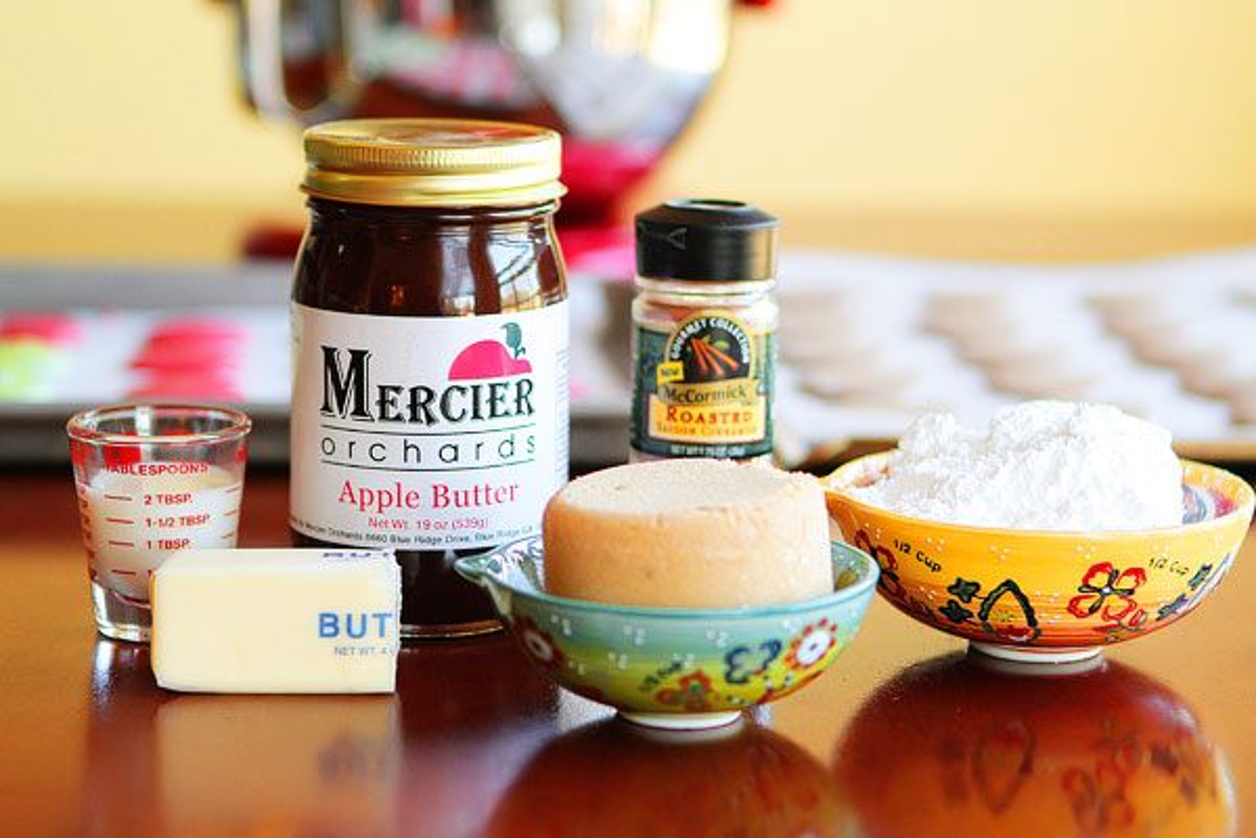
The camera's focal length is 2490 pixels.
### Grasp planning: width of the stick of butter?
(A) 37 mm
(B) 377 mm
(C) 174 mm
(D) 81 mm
(A) 37 mm

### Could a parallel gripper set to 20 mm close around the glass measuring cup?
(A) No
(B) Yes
(A) No

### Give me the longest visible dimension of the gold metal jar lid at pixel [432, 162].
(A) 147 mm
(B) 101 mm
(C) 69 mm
(C) 69 mm

